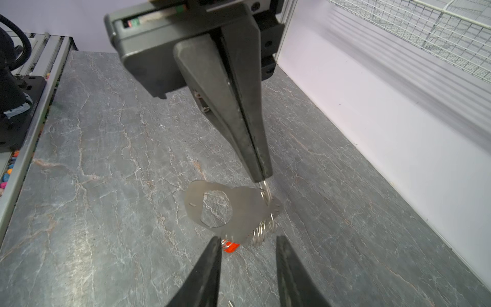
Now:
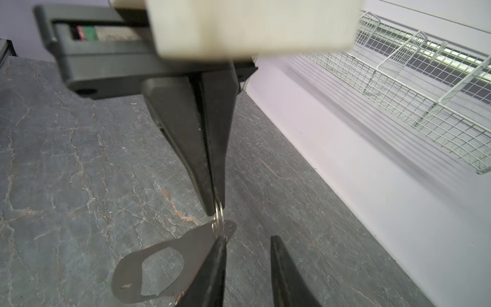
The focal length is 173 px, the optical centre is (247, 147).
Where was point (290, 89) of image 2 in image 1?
[328, 55]
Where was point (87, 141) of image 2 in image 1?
[132, 120]
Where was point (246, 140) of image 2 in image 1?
[276, 115]
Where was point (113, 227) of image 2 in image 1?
[155, 193]
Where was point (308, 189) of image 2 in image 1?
[344, 166]
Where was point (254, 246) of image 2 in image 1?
[281, 219]
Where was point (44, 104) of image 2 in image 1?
[99, 90]
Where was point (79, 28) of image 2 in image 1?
moved
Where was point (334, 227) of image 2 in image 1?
[372, 206]
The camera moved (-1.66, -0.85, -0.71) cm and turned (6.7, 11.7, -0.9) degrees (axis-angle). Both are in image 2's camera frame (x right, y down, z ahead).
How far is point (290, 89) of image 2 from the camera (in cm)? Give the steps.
Match in image 1: (328, 55)
Lens distortion: small, but non-square pixels can throw off triangulation
Depth by eye ≈ 67.4 cm
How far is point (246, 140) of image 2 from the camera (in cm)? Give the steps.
Match in image 1: (276, 115)
Lens distortion: small
Corrected for the turn = (276, 115) rotated by (-6.7, -11.7, 0.9) degrees = (241, 136)
Parallax in x = 241 - 246 = -5 px, too small to triangulate
Depth by eye ≈ 54.1 cm
